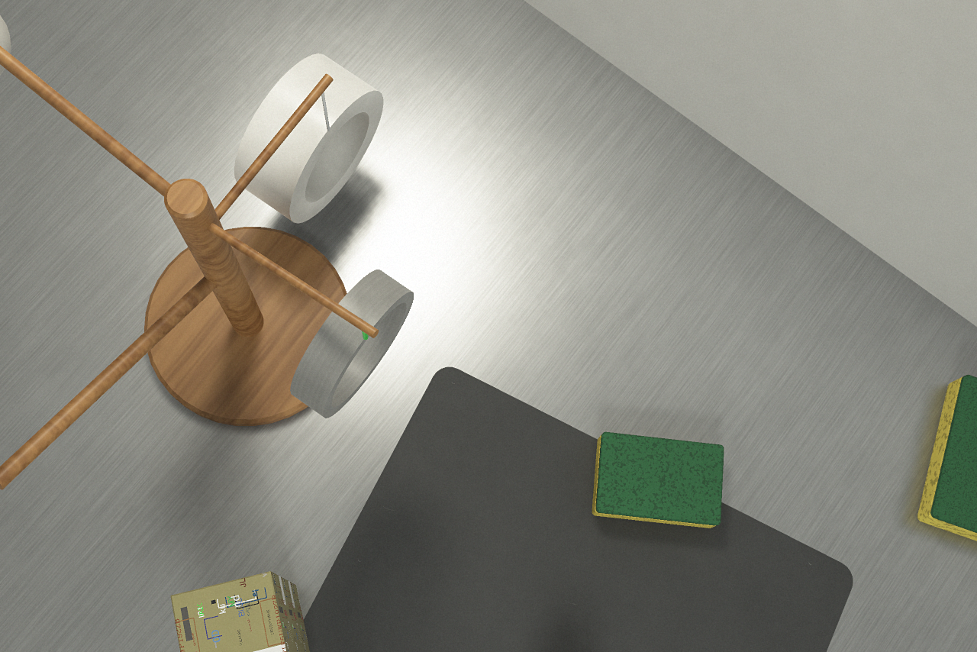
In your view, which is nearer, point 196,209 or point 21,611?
point 196,209

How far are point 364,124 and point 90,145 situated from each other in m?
0.238

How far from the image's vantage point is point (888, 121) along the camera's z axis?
79.9 centimetres

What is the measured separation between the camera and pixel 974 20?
674mm

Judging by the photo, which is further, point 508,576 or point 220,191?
point 220,191

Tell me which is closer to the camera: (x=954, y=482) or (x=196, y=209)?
(x=196, y=209)

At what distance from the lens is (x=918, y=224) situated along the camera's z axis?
875mm

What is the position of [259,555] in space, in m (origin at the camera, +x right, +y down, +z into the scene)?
(-0.167, 0.168, 0.854)

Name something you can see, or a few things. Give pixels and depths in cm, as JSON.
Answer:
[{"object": "sponge", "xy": [658, 480], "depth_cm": 86.1}]

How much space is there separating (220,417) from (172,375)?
0.049 meters

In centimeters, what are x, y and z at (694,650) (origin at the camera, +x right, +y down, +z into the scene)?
(15.1, 23.7, 85.5)

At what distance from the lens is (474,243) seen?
92.8 cm

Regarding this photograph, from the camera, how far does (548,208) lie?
940 millimetres

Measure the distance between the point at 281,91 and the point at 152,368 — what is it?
0.800ft

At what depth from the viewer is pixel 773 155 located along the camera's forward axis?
92.9 cm

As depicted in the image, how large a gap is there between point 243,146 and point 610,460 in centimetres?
34.5

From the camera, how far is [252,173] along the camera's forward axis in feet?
2.304

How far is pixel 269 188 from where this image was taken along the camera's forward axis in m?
0.804
